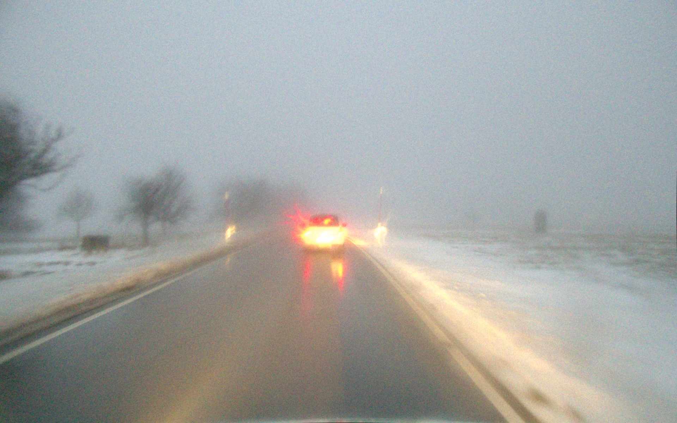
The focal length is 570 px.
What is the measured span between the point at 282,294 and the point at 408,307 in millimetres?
2407

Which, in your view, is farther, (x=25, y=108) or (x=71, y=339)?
(x=25, y=108)

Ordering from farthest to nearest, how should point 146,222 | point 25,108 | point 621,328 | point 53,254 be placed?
point 146,222, point 53,254, point 25,108, point 621,328

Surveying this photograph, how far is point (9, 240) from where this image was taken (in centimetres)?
1400

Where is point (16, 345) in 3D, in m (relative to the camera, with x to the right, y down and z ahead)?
(-3.73, 1.49, 6.48)

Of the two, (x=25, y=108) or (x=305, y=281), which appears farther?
(x=25, y=108)

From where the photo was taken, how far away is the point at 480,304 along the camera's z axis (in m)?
9.12

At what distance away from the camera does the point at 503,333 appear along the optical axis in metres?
7.14

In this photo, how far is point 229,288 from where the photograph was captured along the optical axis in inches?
428

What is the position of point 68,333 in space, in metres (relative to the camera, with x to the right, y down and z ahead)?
(-3.42, 1.48, 7.06)

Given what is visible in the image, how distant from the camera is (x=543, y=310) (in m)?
8.91

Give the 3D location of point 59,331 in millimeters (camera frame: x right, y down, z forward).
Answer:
(-3574, 1480, 7145)

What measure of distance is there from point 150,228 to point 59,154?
15.3 metres

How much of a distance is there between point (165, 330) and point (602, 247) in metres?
24.3

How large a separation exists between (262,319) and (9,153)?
29.1ft

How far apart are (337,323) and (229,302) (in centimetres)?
243

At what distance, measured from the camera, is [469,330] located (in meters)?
7.50

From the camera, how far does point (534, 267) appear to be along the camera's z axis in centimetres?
1676

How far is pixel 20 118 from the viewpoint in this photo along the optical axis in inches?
534

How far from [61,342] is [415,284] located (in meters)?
7.20

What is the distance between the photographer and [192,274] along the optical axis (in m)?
13.5

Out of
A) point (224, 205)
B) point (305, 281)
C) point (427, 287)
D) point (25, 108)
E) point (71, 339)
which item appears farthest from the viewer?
point (224, 205)
